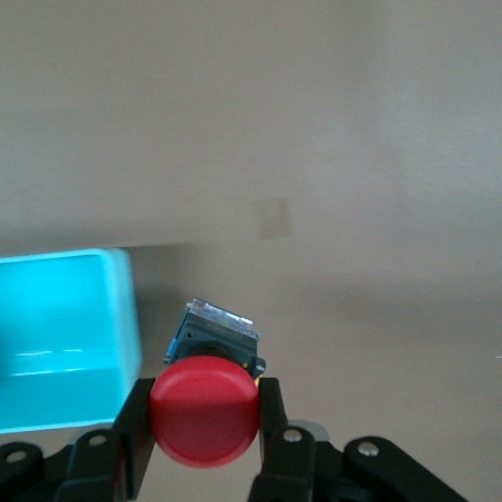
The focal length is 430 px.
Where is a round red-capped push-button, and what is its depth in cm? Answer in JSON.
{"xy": [204, 401], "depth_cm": 14.9}
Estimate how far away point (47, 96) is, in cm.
31.1
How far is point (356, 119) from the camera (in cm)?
31.8
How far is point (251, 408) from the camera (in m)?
0.150
